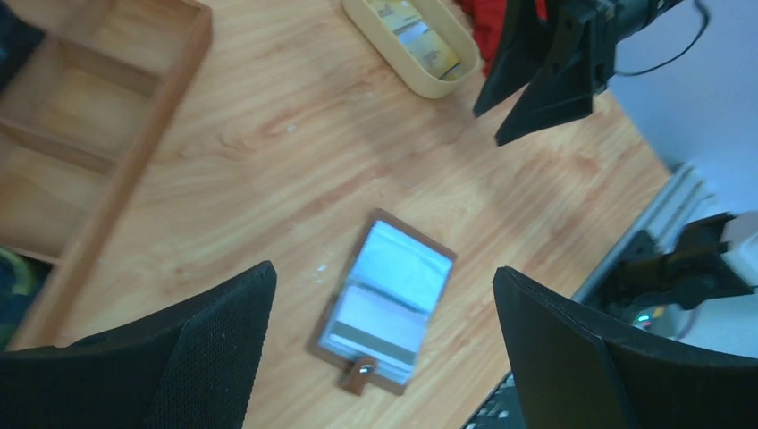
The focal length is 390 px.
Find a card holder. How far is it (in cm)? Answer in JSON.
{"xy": [372, 325], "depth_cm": 36.7}
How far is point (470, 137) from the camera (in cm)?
50.1
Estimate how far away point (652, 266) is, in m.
0.469
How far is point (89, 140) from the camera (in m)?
0.328
